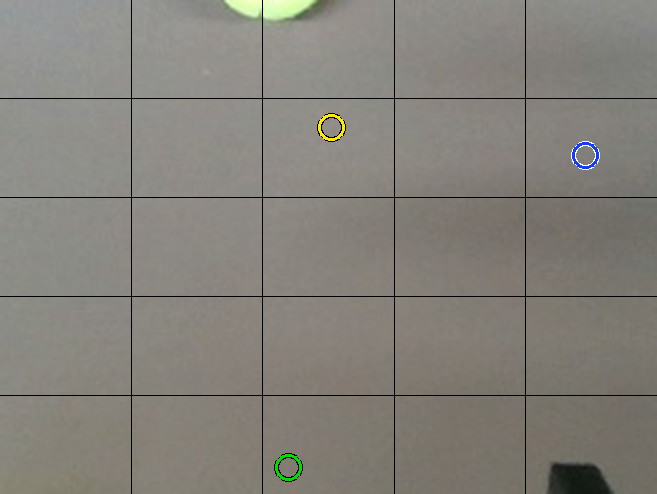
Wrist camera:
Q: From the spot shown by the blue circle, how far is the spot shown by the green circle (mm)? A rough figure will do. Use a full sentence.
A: distance from the spot shown by the blue circle to the spot shown by the green circle is roughly 273 millimeters
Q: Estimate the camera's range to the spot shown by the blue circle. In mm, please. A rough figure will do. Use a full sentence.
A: The spot shown by the blue circle has a depth from the camera of 583 millimeters.
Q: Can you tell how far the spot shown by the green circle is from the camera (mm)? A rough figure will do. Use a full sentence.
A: In this image, the depth of the spot shown by the green circle is roughly 645 millimeters.
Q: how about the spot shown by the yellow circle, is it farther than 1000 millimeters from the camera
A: no
